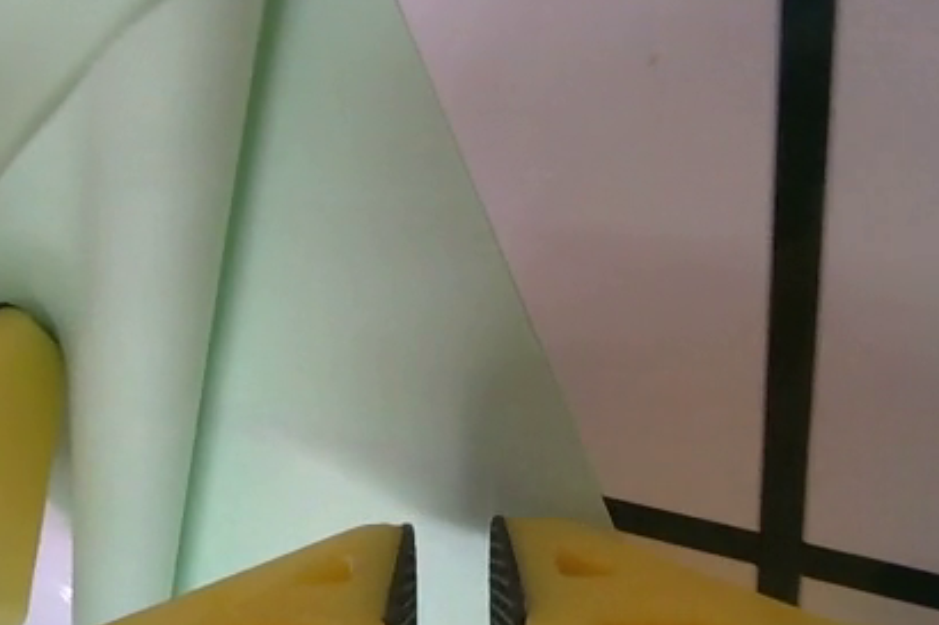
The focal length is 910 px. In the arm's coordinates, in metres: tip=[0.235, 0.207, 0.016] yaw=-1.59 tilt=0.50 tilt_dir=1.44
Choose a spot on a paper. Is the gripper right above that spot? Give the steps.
Paper: pixel (278, 202)
Where the gripper would land: (486, 524)
Error right in the image ≈ -0.023 m
Error up in the image ≈ 0.035 m
Image right, in the arm's axes = (cos(yaw), sin(yaw)) = (cos(-1.59), sin(-1.59)) = (-0.019, -1.000)
Image up, in the arm's axes = (-sin(yaw), cos(yaw)) = (1.000, -0.019)
Move = error right × image right + error up × image up = -0.023 × (-0.019, -1.000) + 0.035 × (1.000, -0.019) = (0.035, 0.022) m
Target = tip + move = (0.235, 0.207) + (0.035, 0.022) = (0.270, 0.229) m
Length of the move = √(0.035² + 0.022²) = 0.041 m
Lined up (within 0.02 m)? 0.041 ≥ 0.02, so no
